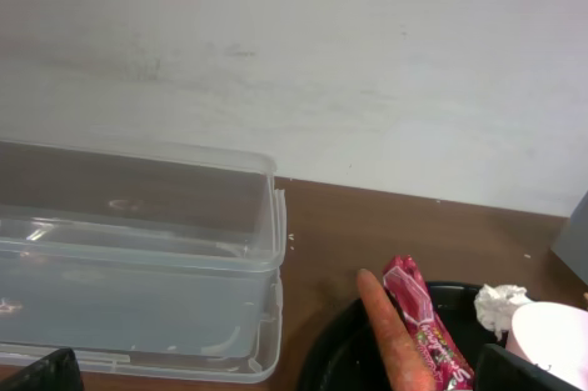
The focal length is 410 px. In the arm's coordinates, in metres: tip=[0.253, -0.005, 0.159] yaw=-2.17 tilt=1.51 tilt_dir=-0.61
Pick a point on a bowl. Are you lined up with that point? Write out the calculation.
Bowl: pixel (562, 337)
Going straight down, the gripper lands: below the image
Offset right in the image ≈ 0.271 m
Offset up in the image ≈ 0.191 m
Image right, in the arm's axes = (cos(yaw), sin(yaw)) = (cos(-2.17), sin(-2.17)) = (-0.564, -0.826)
Image up, in the arm's axes = (-sin(yaw), cos(yaw)) = (0.826, -0.564)
Move = offset right * image right + offset up * image up = 0.271 * (-0.564, -0.826) + 0.191 * (0.826, -0.564) = (0.005, -0.332) m
Target = tip + move = (0.253, -0.005) + (0.005, -0.332) = (0.258, -0.337) m
Length of the move = sqrt(0.005^2 + (-0.332)^2) = 0.332 m
Lined up (within 0.02 m)? 0.332 >= 0.02, so no
